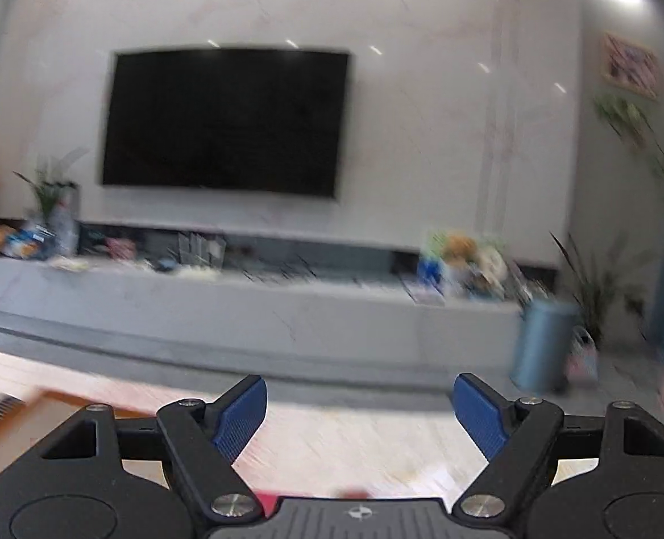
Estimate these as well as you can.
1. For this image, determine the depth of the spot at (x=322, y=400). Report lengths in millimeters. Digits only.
1391
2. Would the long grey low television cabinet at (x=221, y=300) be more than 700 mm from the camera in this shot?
Yes
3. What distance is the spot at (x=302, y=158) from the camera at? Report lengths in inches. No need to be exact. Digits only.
67
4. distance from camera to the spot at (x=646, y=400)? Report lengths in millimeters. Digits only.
1404
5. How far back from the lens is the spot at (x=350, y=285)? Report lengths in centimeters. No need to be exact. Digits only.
180
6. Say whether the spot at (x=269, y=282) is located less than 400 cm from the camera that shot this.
Yes
